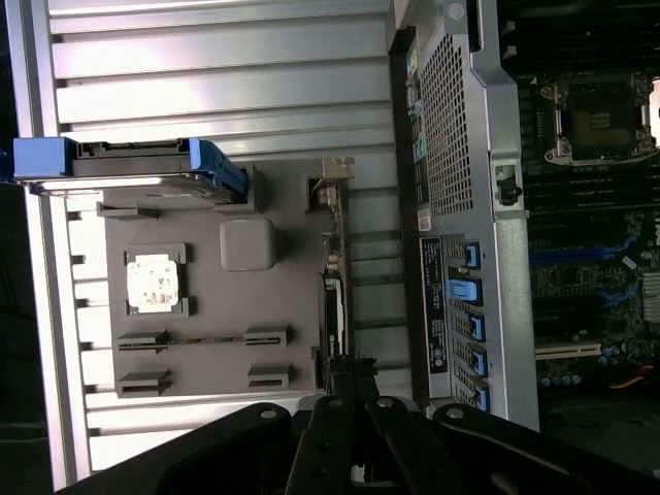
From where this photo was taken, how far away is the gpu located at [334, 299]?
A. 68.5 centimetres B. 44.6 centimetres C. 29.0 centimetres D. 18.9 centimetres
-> C
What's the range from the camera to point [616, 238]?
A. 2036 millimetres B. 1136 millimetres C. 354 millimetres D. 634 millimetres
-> C
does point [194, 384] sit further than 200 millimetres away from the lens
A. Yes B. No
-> A
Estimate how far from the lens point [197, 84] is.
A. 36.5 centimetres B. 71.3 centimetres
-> A
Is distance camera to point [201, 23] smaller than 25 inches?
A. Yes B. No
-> A
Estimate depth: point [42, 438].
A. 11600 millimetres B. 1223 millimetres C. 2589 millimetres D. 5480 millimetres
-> B
